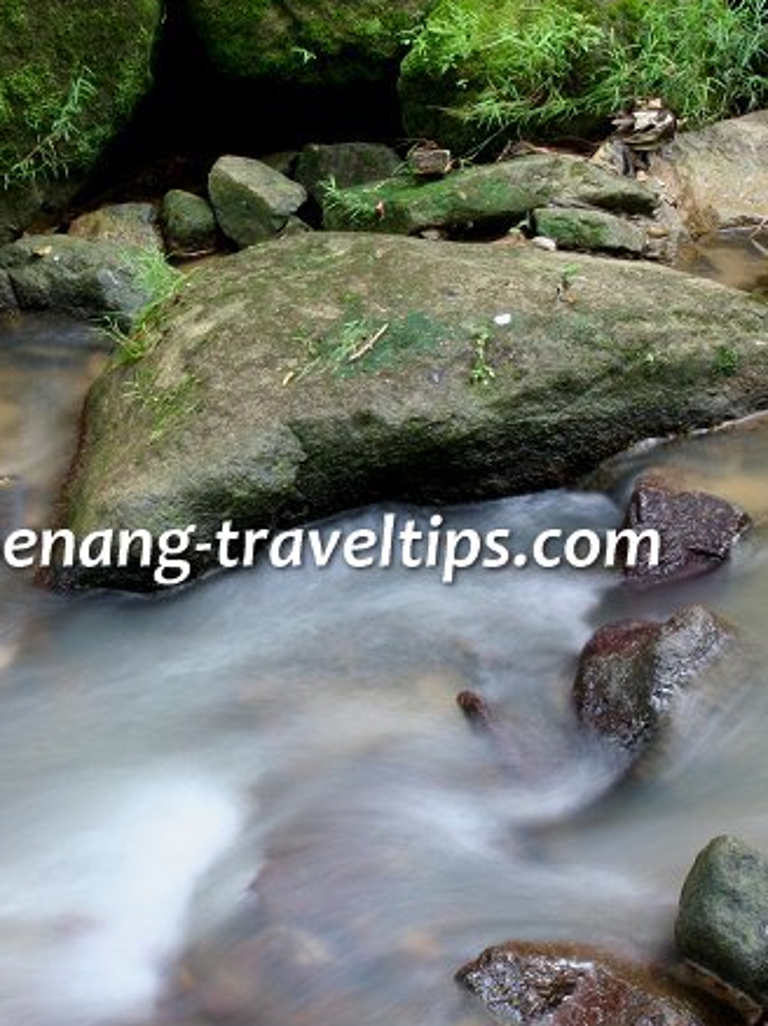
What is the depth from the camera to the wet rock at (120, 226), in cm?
688.3
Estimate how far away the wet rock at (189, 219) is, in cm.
683.6
